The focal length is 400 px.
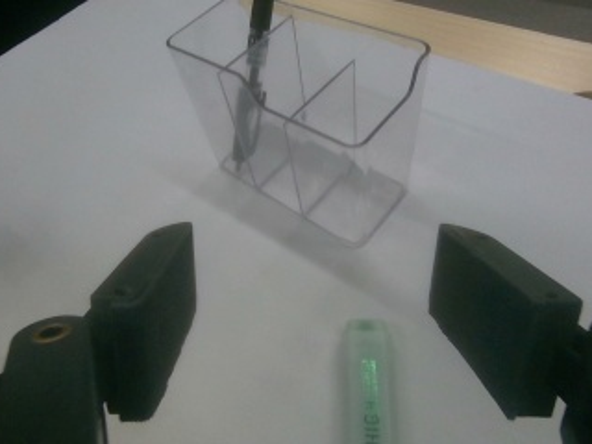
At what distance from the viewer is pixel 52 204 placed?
11.77 inches

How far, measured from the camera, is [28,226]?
0.289m

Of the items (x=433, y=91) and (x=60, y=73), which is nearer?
(x=433, y=91)

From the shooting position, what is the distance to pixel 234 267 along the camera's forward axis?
0.249m

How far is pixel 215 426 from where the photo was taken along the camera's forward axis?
0.652 feet

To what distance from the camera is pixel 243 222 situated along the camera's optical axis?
268 millimetres

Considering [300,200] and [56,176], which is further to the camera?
[56,176]

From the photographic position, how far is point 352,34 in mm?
207

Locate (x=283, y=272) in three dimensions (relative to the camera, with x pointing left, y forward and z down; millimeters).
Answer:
(8, 243, 31)

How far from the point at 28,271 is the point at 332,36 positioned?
0.248 m

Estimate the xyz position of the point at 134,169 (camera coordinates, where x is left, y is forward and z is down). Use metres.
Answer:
(0.127, 0.310, -0.041)

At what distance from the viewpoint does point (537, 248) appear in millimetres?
233

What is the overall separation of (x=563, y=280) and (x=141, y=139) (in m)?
0.309

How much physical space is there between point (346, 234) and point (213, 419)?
0.124 meters

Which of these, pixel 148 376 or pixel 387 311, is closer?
pixel 148 376

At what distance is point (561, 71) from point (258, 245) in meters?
0.298

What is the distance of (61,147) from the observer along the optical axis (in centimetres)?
33.6
